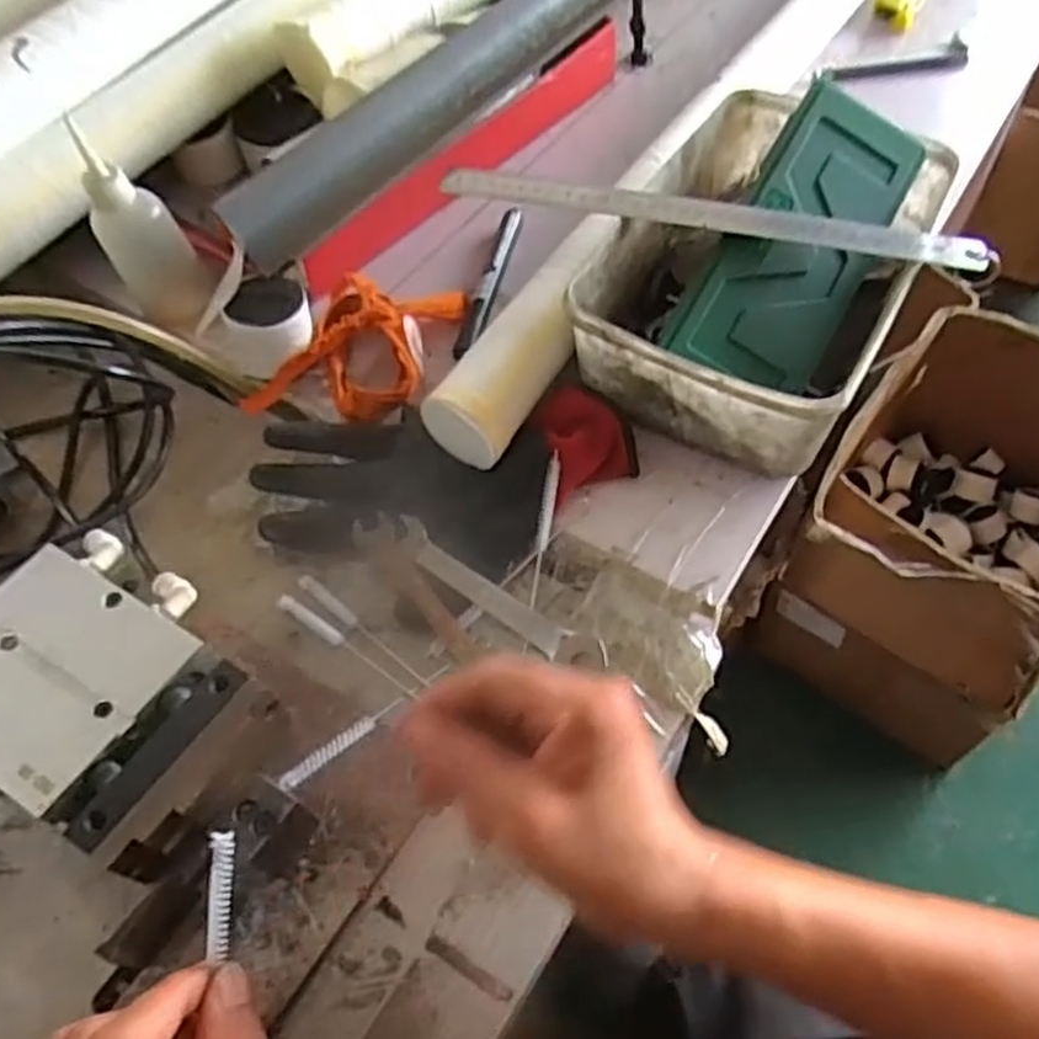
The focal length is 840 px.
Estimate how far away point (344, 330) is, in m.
0.520
